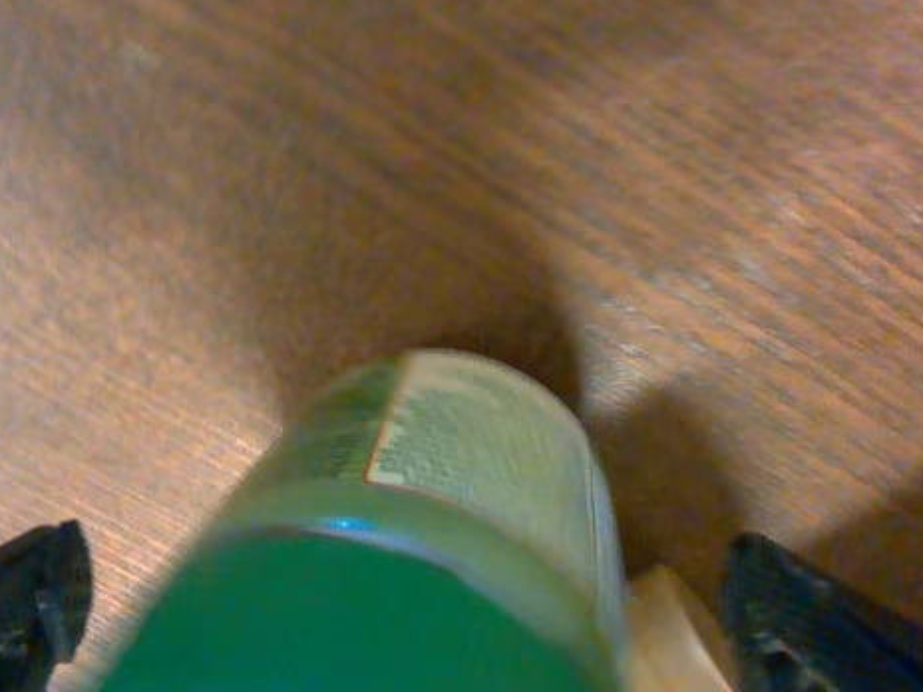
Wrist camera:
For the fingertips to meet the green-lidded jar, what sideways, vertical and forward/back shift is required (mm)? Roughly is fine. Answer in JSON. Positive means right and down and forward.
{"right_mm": 2, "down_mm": -19, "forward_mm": -19}

